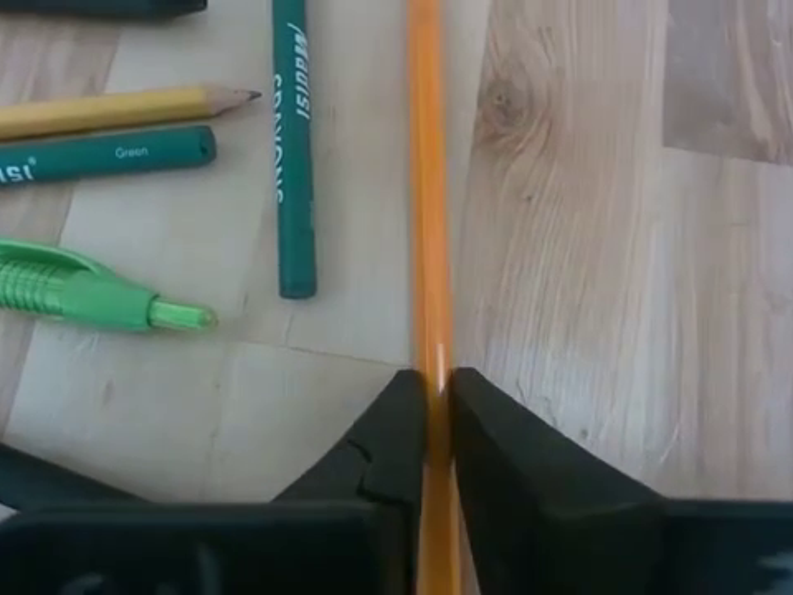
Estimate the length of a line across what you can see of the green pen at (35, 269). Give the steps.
Actual span ≈ 1.4 cm
Endpoints: (27, 311), (40, 244)
Span in pixels = √((40 − 27)² + (311 − 244)²) = 68 px
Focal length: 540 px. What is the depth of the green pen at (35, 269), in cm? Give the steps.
Depth = focal length × actual span / span in pixels = 540 × 1.4 / 68 = 11.1 cm
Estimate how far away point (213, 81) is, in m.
0.123
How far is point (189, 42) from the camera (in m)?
0.125
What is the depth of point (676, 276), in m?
0.116
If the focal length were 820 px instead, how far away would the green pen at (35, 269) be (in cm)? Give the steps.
Depth = focal length × actual span / span in pixels = 820 × 1.4 / 68 = 16.9 cm
